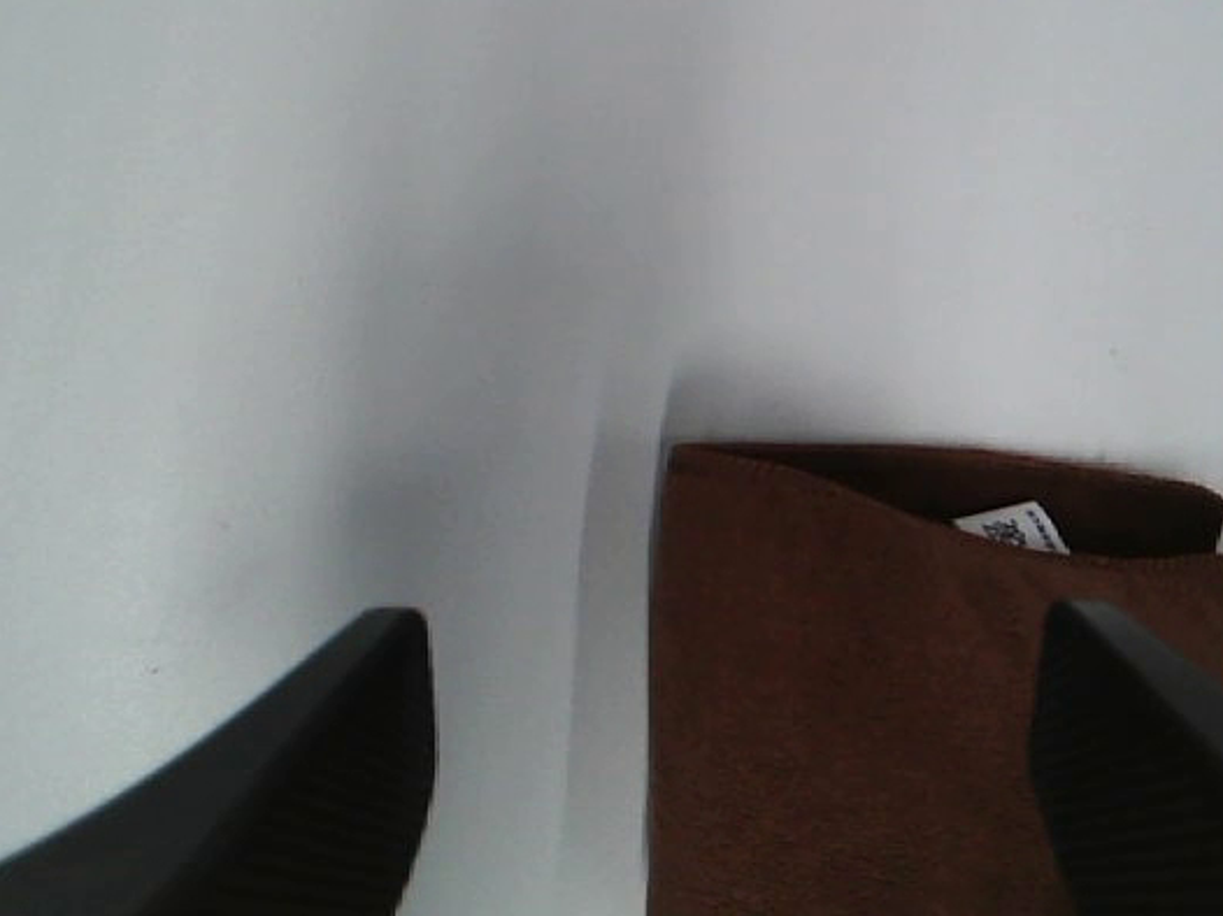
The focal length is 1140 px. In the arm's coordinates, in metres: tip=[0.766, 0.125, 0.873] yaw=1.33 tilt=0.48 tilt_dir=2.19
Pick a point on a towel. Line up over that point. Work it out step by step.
Towel: pixel (924, 689)
Spot straight below the gripper: (511, 515)
Offset right in the image ≈ 0.080 m
Offset up in the image ≈ -0.033 m
Image right, in the arm's axes = (cos(yaw), sin(yaw)) = (cos(1.33), sin(1.33)) = (0.238, 0.971)
Image up, in the arm's axes = (-sin(yaw), cos(yaw)) = (-0.971, 0.238)
Move = offset right · image right + offset up · image up = 0.080 · (0.238, 0.971) + (-0.033) · (-0.971, 0.238) = (0.051, 0.070) m
New position = tip + move = (0.766, 0.125) + (0.051, 0.070) = (0.817, 0.195) m
Distance to move = √(0.051² + 0.070²) = 0.087 m
Lined up before the move (within 0.02 m)? 0.087 ≥ 0.02, so no
